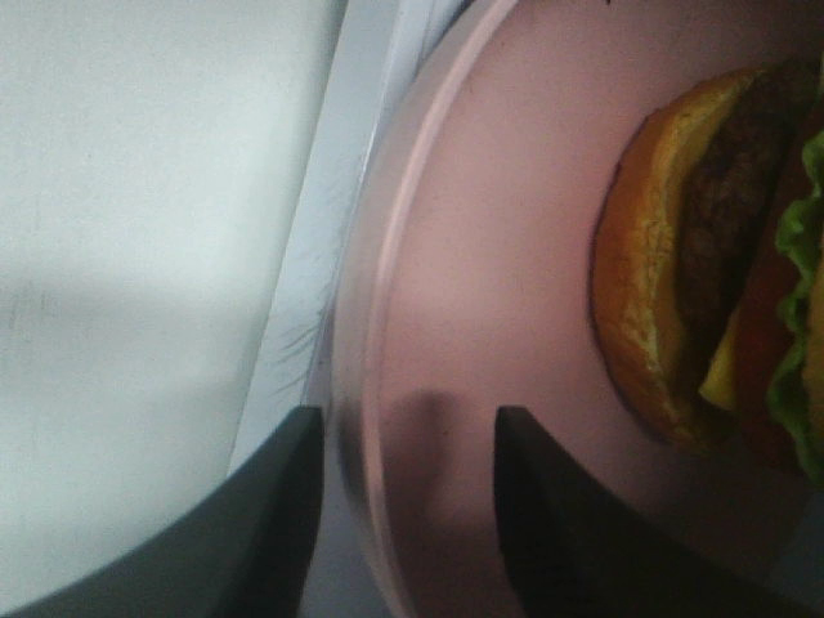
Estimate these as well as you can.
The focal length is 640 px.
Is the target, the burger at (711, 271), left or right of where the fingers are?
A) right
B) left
A

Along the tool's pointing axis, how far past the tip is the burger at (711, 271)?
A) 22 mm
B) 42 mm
B

